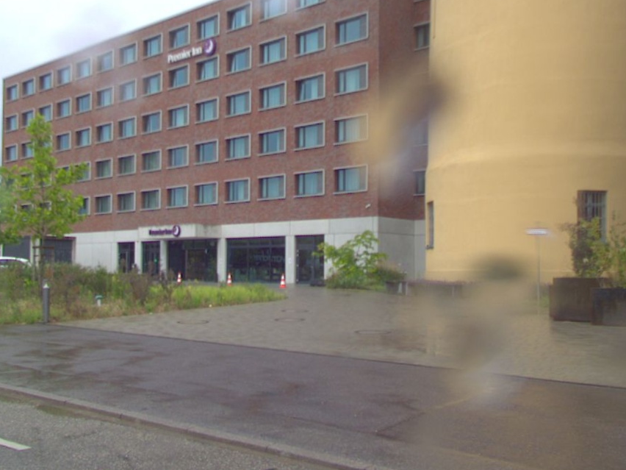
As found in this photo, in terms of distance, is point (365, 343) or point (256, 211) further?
point (256, 211)

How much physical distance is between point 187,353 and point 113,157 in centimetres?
5206

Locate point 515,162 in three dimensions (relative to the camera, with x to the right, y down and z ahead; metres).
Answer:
(7.12, -2.48, 26.97)

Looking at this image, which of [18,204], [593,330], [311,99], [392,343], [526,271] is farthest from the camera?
[311,99]

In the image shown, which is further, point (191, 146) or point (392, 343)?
point (191, 146)

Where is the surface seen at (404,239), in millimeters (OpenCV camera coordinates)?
(5545, 290, 45982)

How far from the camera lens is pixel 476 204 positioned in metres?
27.7

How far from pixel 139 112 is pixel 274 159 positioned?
615 inches

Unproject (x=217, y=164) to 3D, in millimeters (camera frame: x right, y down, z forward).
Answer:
(-6944, -4957, 52604)

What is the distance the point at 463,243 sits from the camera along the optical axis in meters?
28.2

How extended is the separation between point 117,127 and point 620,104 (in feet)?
142

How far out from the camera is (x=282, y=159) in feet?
159

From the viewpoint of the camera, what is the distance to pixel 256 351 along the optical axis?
11.7 meters

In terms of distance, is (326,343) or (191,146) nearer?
(326,343)

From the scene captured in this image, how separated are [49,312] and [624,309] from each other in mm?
13147

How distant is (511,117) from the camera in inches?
1072

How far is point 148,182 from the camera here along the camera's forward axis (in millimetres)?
57587

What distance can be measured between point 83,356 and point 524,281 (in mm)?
18386

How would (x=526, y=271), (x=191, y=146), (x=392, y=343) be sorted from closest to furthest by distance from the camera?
(x=392, y=343)
(x=526, y=271)
(x=191, y=146)

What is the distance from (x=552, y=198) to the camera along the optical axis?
87.0 ft

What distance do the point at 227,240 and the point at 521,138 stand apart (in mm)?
28649

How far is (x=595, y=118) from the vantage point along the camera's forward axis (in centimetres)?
2664

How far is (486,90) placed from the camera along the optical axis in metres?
27.8
